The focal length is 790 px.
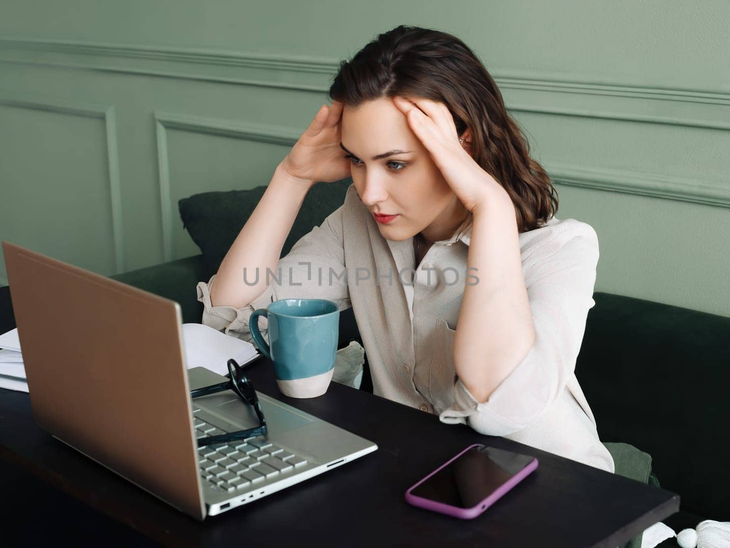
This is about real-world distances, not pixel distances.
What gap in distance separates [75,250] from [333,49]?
5.07 feet

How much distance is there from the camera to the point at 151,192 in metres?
2.83

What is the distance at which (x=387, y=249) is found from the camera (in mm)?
1364

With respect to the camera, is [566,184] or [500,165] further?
[566,184]

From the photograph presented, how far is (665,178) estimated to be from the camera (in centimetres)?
172

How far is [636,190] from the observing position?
1763 mm

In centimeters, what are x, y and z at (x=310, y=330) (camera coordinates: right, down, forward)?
(-7, 7, 100)

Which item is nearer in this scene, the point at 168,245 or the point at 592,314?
the point at 592,314

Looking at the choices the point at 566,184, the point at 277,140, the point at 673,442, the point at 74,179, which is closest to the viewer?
the point at 673,442

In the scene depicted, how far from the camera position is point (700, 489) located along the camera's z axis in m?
1.51

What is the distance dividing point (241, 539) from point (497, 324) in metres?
0.43

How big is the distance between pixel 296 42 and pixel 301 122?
0.75 ft

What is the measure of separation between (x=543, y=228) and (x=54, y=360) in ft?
2.39

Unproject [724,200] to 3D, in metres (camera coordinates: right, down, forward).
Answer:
(0.75, -0.15, 1.66)

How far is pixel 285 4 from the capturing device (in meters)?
2.30

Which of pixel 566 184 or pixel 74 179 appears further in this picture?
pixel 74 179

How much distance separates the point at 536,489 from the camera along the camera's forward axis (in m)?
0.81

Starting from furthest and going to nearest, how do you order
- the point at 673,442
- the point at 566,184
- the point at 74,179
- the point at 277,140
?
the point at 74,179 > the point at 277,140 > the point at 566,184 > the point at 673,442

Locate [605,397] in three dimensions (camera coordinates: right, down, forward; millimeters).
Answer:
(499, 256, 1648)

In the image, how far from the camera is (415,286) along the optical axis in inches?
51.0

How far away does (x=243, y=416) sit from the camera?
3.11ft

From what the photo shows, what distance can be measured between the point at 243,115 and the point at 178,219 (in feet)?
1.70

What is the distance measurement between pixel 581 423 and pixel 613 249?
2.49 feet
